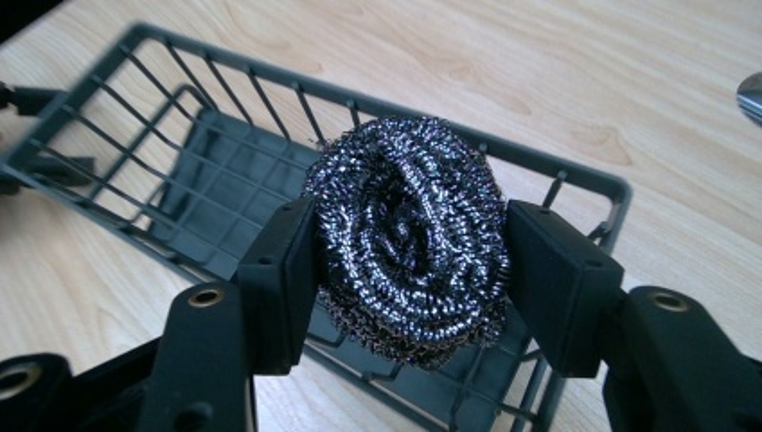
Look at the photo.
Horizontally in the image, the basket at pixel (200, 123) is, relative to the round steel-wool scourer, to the left.
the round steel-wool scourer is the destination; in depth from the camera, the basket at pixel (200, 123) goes closer
